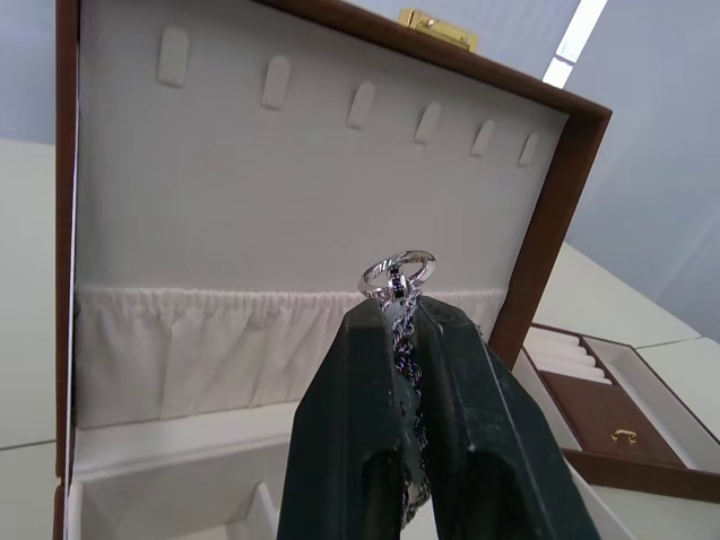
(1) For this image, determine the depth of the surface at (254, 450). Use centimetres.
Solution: 18 centimeters
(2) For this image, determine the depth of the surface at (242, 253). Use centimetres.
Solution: 17 centimeters
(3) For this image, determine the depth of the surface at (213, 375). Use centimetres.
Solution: 18 centimeters
